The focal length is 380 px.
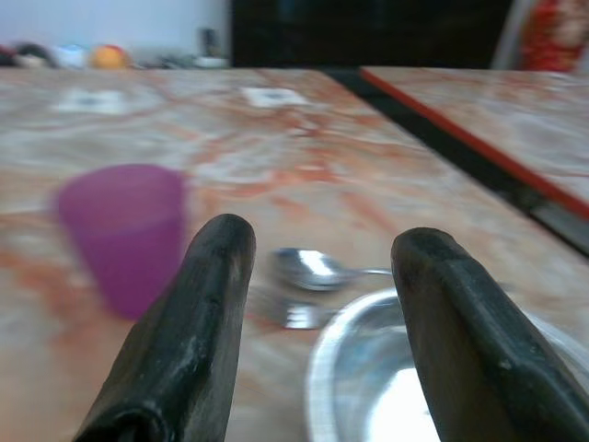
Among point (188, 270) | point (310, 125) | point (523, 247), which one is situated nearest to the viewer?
point (188, 270)

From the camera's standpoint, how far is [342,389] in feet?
0.57

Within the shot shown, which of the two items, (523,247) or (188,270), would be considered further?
(523,247)

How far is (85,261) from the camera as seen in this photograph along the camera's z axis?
0.20 meters

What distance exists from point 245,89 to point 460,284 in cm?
67.0

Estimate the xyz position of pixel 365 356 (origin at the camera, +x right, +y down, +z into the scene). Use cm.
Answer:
(3.4, 6.8, 18.8)

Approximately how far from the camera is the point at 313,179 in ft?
1.36

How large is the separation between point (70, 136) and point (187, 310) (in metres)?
0.49

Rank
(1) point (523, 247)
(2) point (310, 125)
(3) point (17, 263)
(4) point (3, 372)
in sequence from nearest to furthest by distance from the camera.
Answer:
(4) point (3, 372)
(3) point (17, 263)
(1) point (523, 247)
(2) point (310, 125)

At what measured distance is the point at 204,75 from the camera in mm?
751

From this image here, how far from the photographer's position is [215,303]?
0.06m

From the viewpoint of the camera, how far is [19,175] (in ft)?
1.23

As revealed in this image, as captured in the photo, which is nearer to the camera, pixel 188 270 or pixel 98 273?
pixel 188 270

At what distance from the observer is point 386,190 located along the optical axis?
407mm

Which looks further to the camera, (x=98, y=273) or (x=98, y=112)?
(x=98, y=112)

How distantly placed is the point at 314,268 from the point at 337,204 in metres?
0.12

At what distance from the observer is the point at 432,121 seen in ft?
2.19

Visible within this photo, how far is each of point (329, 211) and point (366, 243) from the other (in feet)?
0.19

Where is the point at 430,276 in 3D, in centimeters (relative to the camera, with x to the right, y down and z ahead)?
(2.8, 1.2, 8.0)

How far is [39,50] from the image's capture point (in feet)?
3.52

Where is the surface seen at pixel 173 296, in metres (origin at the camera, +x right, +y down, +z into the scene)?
(-0.021, 0.013, 0.064)

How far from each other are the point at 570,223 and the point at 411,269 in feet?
1.36

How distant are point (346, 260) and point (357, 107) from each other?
1.374 feet
